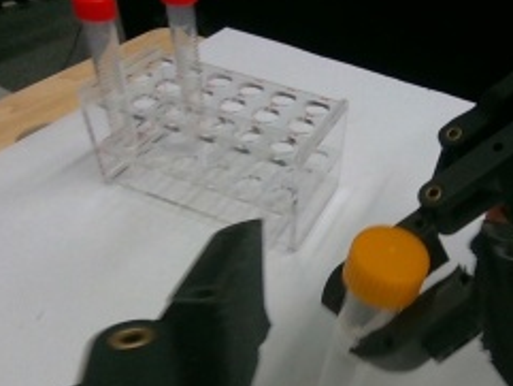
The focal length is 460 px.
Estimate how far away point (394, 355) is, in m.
0.128
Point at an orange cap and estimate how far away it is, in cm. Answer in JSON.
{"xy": [386, 267], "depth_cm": 11.7}
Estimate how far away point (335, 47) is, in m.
1.146
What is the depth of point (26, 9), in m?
1.974
